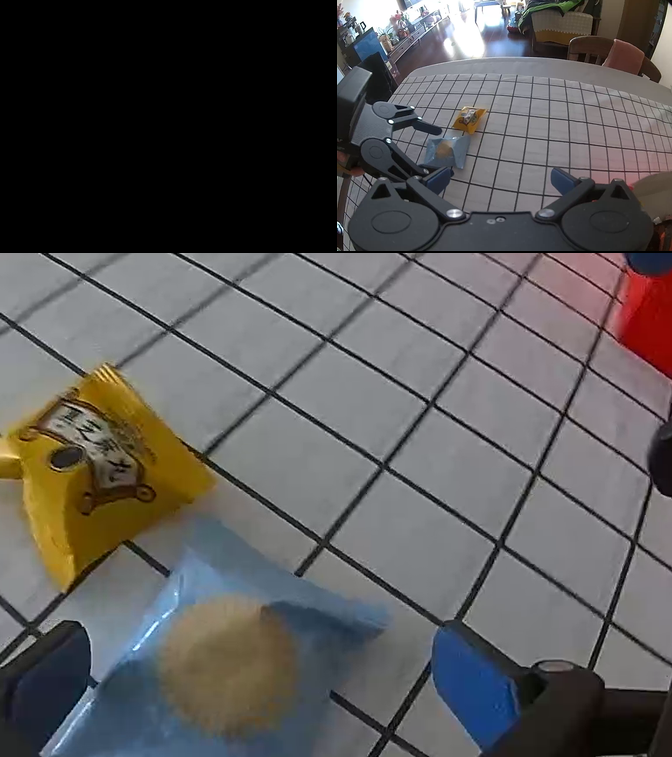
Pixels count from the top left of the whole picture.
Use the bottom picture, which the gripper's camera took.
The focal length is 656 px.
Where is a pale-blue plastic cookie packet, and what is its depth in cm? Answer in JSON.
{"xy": [213, 693], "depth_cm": 15.1}
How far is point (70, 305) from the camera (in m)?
0.24
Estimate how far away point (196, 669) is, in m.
0.15
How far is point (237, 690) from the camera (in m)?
0.15
